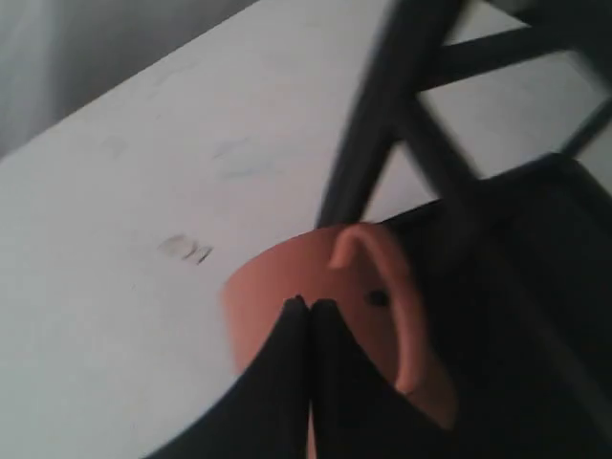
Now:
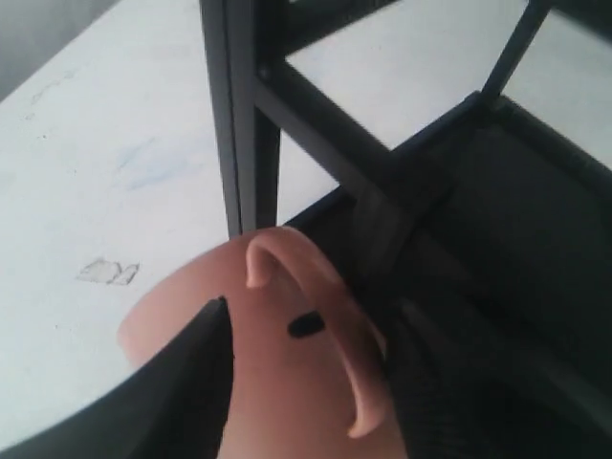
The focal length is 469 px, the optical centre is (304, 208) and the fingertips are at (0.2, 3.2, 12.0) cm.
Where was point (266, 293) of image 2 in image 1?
[345, 273]
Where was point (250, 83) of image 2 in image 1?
[391, 106]
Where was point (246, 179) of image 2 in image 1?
[352, 183]
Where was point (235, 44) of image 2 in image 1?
[393, 74]
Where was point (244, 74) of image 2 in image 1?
[390, 97]
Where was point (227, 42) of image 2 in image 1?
[386, 72]
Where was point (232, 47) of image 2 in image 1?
[389, 76]
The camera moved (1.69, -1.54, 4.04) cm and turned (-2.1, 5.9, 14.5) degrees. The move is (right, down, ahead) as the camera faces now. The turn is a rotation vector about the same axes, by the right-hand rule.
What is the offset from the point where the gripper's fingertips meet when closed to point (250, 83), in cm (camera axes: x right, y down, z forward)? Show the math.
In image 1: (391, 106)
Lens distortion: small
Without the rotation = (391, 106) rotated by (2.1, -5.9, -14.5) degrees = (313, 77)
Shift in x = 313 - 250 = 63 px
Pixels from centre = 313 - 304 = 9 px
Depth = (focal length * move right - pixels from centre * move ahead) / shift = (469 * 1.69 - 9 * 4.04) / 63 = (792.61 - 36.36) / 63 = 756.25 / 63 = 12.0 cm
Right of the camera = (x - centre x) * depth / focal length = (250 - 304) * 12.0 / 469 = -1.4 cm
Down from the camera = (y - centre y) * depth / focal length = (83 - 208) * 12.0 / 469 = -3.2 cm
Offset = (right, down, depth) - fingertips = (-1.4, -3.2, 12.0) - (0.2, 3.2, 12.0) = (-1.6, -6.4, 0.0) cm
Is that point where the fingertips would close? no
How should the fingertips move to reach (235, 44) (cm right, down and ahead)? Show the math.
In image 1: (393, 74)
Lens distortion: small
Without the rotation = (393, 74) rotated by (2.1, -5.9, -14.5) degrees = (307, 45)
Shift in x = 307 - 235 = 72 px
Pixels from centre = 307 - 304 = 3 px
Depth = (focal length * move right - pixels from centre * move ahead) / shift = (469 * 1.69 - 3 * 4.04) / 72 = (792.61 - 12.12) / 72 = 780.49 / 72 = 10.8 cm
Right of the camera = (x - centre x) * depth / focal length = (235 - 304) * 10.8 / 469 = -1.6 cm
Down from the camera = (y - centre y) * depth / focal length = (44 - 208) * 10.8 / 469 = -3.8 cm
Offset = (right, down, depth) - fingertips = (-1.6, -3.8, 10.8) - (0.2, 3.2, 12.0) = (-1.8, -7.0, -1.2) cm
Is that point where the fingertips would close? no
